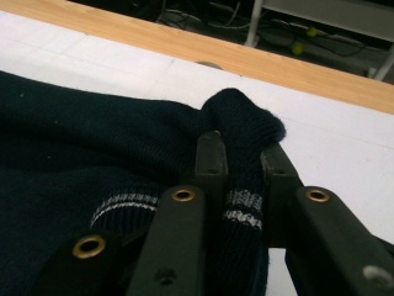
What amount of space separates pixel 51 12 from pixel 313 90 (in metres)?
0.386

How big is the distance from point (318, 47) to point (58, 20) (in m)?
1.601

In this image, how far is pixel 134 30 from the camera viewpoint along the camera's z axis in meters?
0.383

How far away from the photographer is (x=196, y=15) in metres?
1.617

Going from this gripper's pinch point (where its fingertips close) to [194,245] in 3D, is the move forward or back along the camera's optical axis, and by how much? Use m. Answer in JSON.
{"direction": "back", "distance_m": 0.055}

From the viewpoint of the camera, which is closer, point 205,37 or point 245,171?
point 245,171

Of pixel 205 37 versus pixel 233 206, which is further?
pixel 205 37

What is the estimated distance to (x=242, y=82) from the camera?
0.285m

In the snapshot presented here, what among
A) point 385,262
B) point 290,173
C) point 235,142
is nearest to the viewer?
point 385,262

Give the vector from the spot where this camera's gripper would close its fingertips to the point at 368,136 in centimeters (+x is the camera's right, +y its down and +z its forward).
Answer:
(14.4, -1.9, 12.7)

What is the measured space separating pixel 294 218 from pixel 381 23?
5.094ft

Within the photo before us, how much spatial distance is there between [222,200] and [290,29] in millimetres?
1928

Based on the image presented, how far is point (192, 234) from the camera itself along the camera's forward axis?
60 mm

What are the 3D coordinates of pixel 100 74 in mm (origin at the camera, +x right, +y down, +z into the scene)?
(-101, -77, 286)

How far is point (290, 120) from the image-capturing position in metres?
0.250

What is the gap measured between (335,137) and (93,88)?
0.236 meters

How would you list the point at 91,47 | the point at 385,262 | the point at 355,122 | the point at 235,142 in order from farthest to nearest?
the point at 91,47
the point at 355,122
the point at 235,142
the point at 385,262

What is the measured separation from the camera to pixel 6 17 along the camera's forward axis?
352mm

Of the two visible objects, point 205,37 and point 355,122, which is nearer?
point 355,122

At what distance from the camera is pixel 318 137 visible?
236 mm

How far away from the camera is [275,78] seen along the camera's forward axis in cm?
32.2

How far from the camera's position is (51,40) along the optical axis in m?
0.324

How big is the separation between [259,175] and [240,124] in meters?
0.029

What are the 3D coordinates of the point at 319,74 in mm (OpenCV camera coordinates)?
(158, -94, 333)

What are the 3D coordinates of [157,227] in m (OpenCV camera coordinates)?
(-0.009, 0.019, 0.063)

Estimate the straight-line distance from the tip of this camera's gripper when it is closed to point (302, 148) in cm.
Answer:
14.0

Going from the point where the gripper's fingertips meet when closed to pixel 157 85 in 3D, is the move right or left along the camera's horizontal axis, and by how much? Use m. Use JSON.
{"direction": "left", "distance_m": 0.057}
